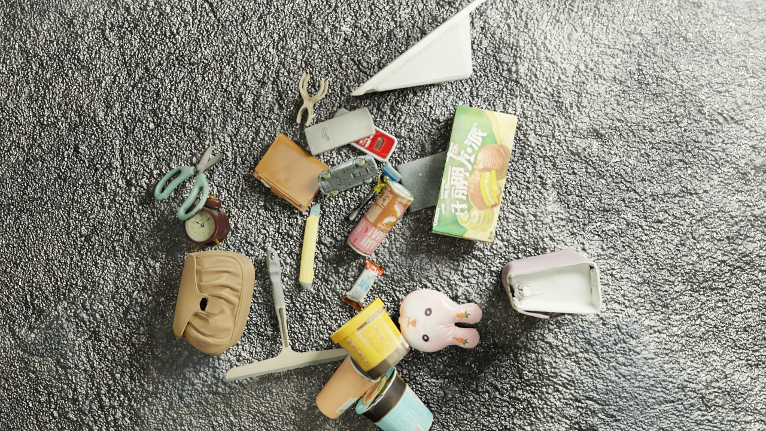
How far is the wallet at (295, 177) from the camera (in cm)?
109.9
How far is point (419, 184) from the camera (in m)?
1.053
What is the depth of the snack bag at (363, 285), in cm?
108.8
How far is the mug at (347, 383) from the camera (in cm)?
108.1
